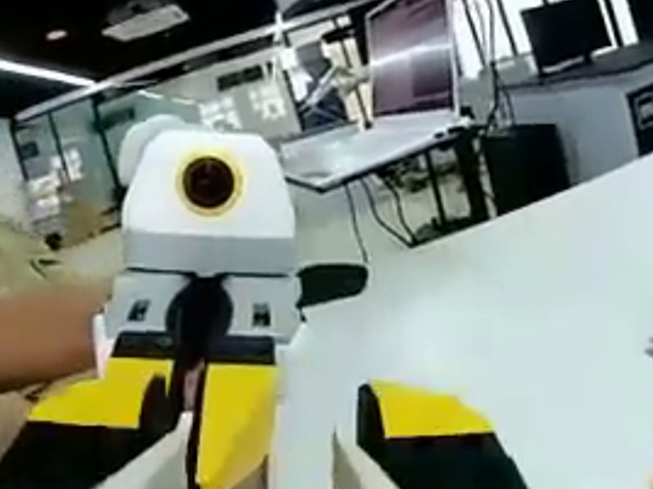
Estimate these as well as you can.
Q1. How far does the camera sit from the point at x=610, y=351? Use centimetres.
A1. 32.7 cm

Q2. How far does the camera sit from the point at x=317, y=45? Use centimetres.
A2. 462.1 cm

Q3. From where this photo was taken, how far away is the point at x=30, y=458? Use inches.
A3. 2.6 in

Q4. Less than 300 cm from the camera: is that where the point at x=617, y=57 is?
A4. yep

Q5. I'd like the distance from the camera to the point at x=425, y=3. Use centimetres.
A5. 76.0 cm

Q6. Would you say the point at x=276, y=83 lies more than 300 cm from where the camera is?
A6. yep

